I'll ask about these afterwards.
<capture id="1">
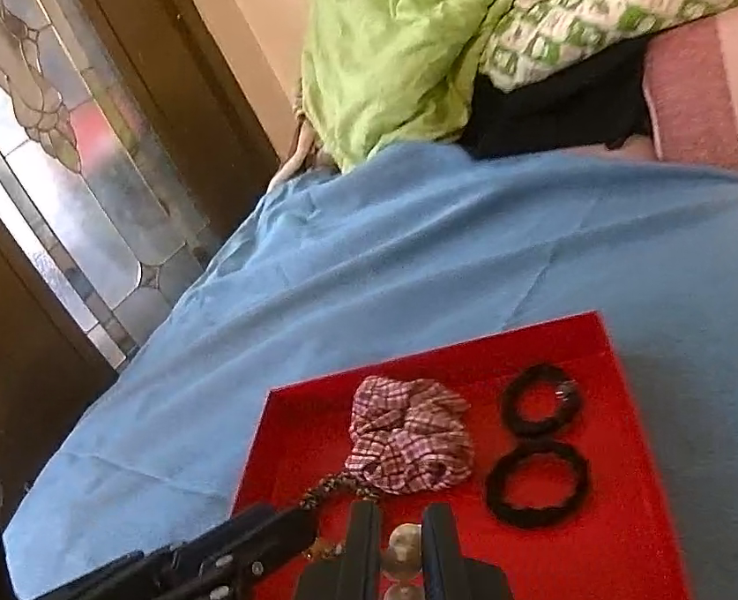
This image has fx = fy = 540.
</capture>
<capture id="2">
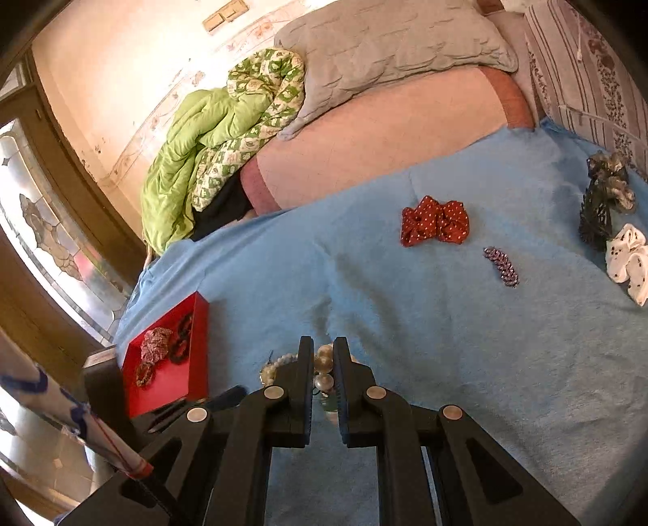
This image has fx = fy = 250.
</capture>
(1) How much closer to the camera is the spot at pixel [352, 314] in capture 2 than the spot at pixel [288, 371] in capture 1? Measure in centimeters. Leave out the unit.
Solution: 18.3
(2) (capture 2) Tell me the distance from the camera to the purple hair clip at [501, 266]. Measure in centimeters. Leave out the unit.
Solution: 20.4
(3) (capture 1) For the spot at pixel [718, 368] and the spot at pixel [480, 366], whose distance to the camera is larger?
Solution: spot at pixel [480, 366]
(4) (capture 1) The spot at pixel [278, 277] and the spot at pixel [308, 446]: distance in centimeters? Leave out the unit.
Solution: 27.0
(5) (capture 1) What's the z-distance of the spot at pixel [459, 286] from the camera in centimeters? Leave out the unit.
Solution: 46.1
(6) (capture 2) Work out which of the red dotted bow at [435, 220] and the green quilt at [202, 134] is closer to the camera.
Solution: red dotted bow
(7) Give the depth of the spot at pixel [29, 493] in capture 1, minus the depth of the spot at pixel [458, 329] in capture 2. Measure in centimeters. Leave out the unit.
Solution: 30.7
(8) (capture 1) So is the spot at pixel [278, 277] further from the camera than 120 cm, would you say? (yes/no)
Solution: no
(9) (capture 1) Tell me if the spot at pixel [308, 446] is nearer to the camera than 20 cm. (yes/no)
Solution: no
